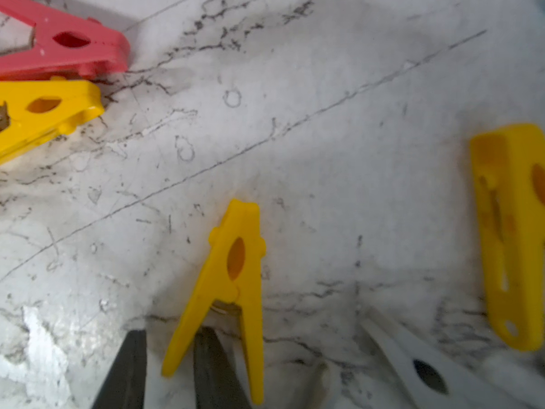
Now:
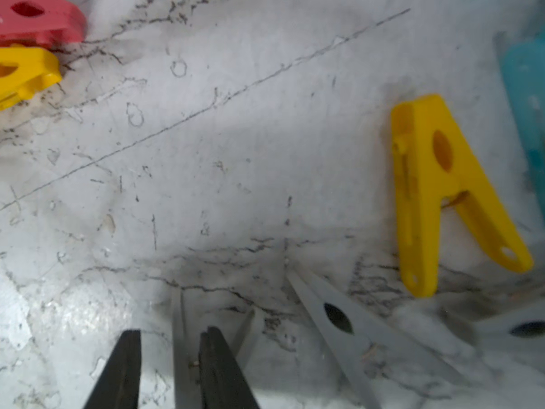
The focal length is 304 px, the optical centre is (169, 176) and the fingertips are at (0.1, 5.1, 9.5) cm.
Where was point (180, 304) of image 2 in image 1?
[239, 357]
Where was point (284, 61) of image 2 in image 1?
[348, 88]
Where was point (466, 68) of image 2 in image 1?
out of view
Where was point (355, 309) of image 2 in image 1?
[444, 363]
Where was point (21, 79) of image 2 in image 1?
[64, 114]
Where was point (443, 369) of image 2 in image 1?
out of view
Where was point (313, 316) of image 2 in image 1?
[398, 371]
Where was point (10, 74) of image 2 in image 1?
[52, 109]
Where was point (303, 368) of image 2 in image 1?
out of view
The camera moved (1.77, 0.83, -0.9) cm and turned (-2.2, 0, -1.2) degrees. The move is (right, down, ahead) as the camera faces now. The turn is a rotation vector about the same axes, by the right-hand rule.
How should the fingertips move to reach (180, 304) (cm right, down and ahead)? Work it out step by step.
Match in image 1: (239, 357)
Lens distortion: small
Corrected for the turn = (239, 357) rotated by (2.2, 0, 1.2) degrees = (234, 343)
Shift in x = 234 - 180 = 54 px
Pixels from centre = 234 - 169 = 65 px
Depth = (focal length * move right - pixels from centre * move ahead) / shift = (304 * 1.77 - 65 * (-0.9)) / 54 = (538.08 - (-58.5)) / 54 = 596.58 / 54 = 11.0 cm
Right of the camera: about 0.4 cm
Down from the camera: about 4.3 cm
Offset = (right, down, depth) - fingertips = (0.4, 4.3, 11.0) - (0.1, 5.1, 9.5) = (0.3, -0.8, 1.5) cm
If I closed now, would that point be between the fingertips? no
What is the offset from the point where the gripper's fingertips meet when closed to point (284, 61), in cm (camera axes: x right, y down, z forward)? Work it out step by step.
Match in image 1: (348, 88)
Lens distortion: small
Corrected for the turn = (348, 88) rotated by (2.2, 0, 1.2) degrees = (352, 79)
Shift in x = 352 - 284 = 68 px
Pixels from centre = 352 - 169 = 183 px
Depth = (focal length * move right - pixels from centre * move ahead) / shift = (304 * 1.77 - 183 * (-0.9)) / 68 = (538.08 - (-164.7)) / 68 = 702.78 / 68 = 10.3 cm
Right of the camera: about 3.9 cm
Down from the camera: about -3.7 cm
Offset = (right, down, depth) - fingertips = (3.9, -3.7, 10.3) - (0.1, 5.1, 9.5) = (3.8, -8.8, 0.8) cm
If I closed now, would that point be between the fingertips? no
